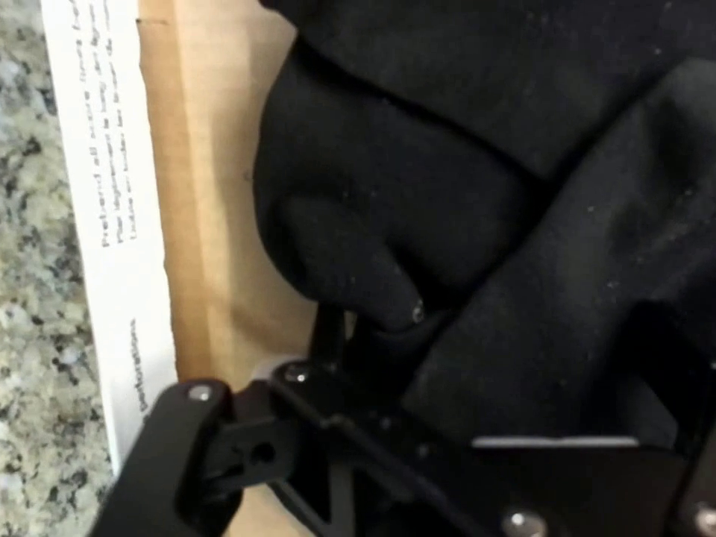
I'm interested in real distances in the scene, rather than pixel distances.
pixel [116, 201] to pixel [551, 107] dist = 0.12 meters
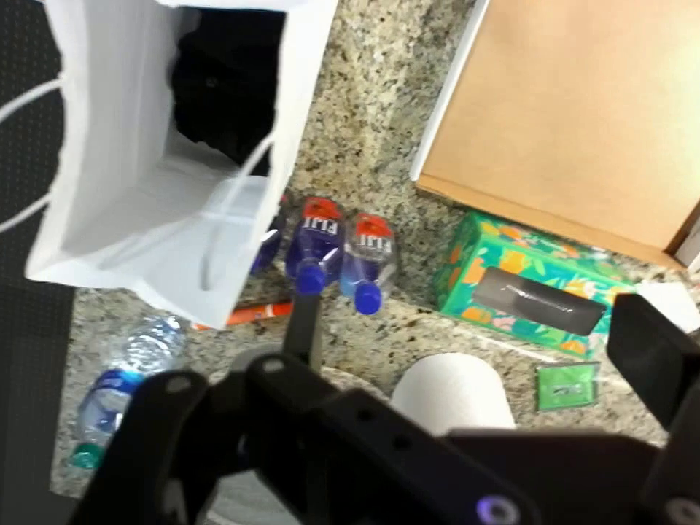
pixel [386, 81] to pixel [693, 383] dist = 0.58 meters
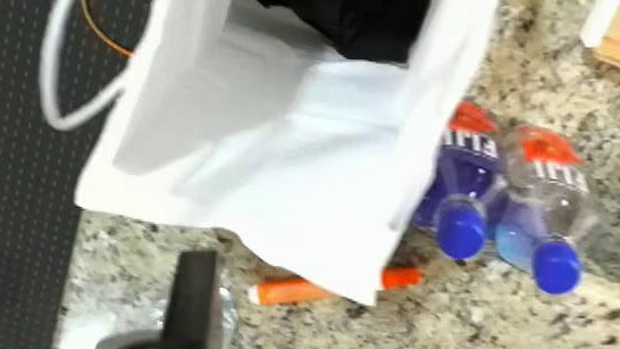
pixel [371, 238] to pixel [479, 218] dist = 0.18 meters
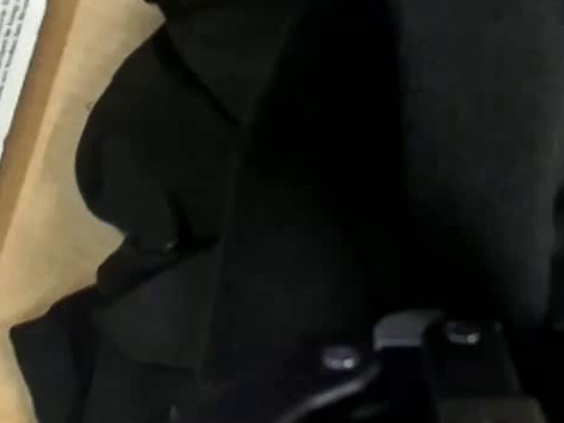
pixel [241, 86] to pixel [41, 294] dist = 0.12 meters
